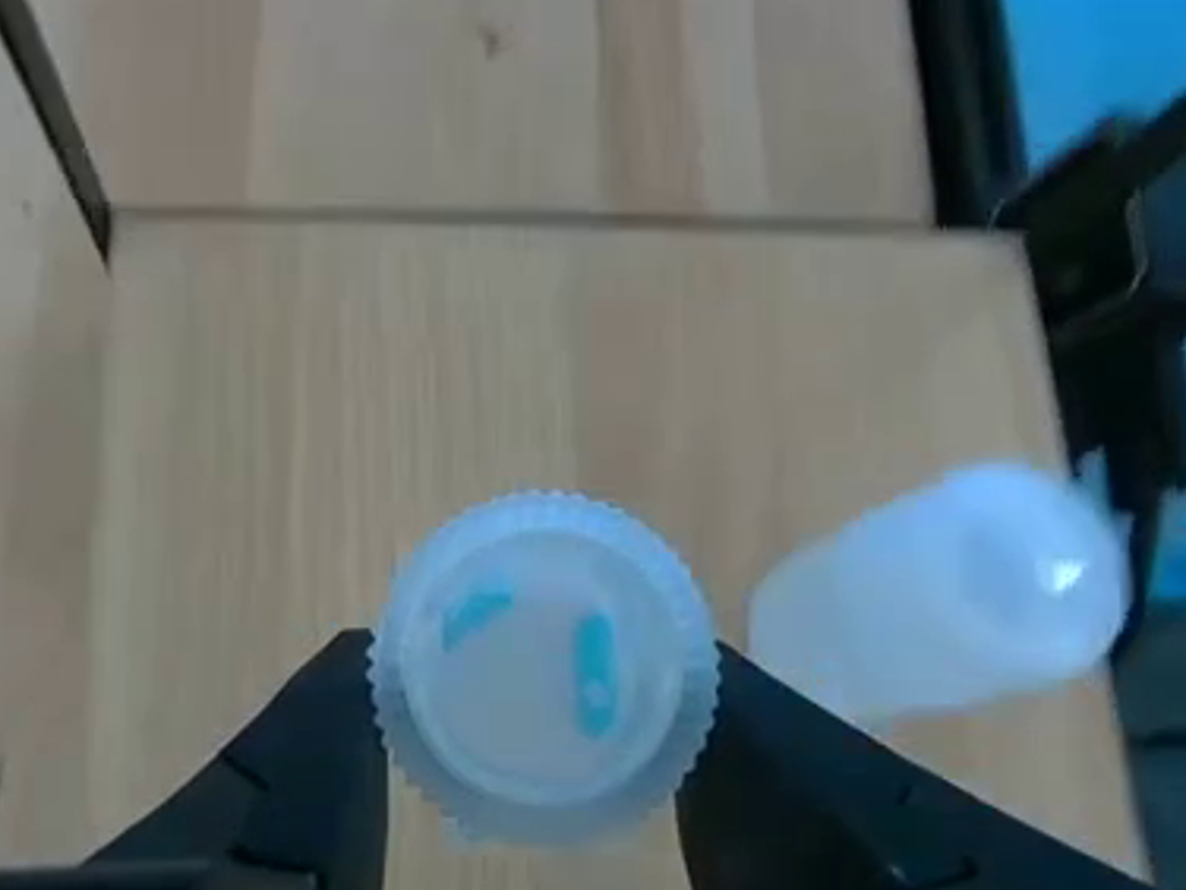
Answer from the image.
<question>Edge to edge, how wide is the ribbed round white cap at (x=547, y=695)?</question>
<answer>about 1.2 inches</answer>
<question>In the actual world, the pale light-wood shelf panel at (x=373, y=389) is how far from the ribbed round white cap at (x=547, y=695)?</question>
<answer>about 4.7 inches</answer>
